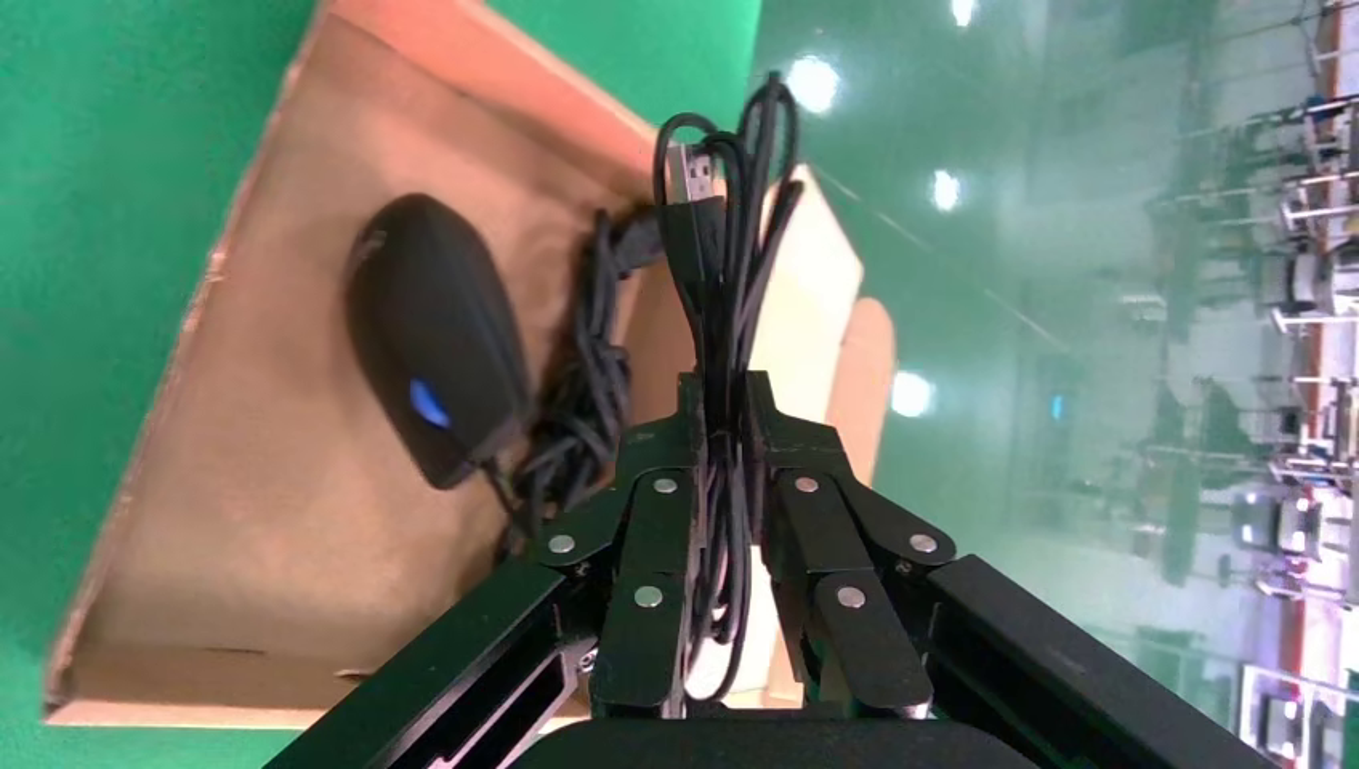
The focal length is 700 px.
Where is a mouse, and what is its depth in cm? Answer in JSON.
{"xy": [427, 303], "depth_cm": 23.9}
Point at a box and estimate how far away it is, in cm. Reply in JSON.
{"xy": [286, 553], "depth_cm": 23.8}
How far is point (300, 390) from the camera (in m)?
0.240
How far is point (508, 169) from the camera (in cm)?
29.1
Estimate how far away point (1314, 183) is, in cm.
449.8
